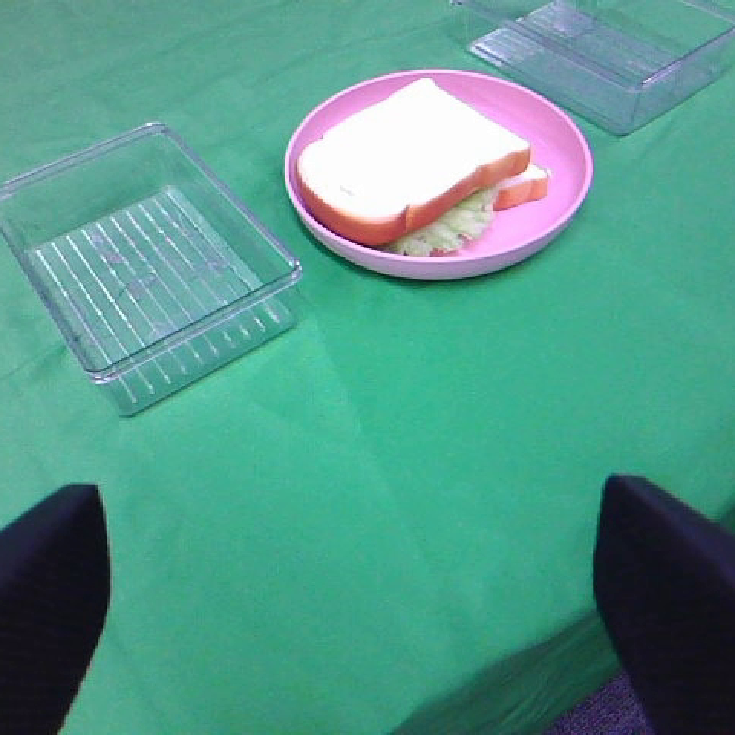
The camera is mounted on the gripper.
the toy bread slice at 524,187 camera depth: 0.518 metres
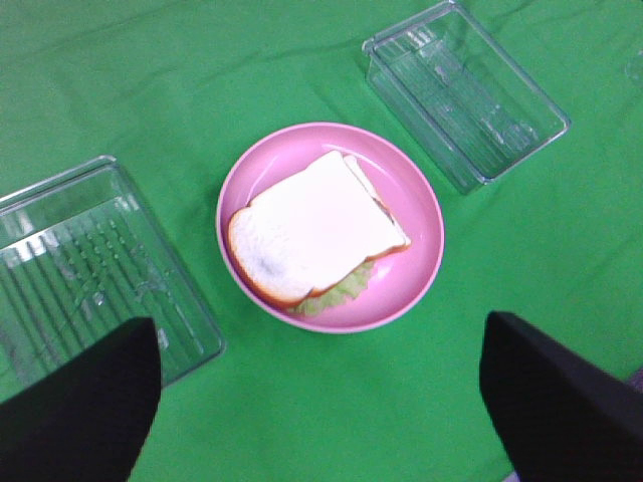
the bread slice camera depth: 0.429 metres
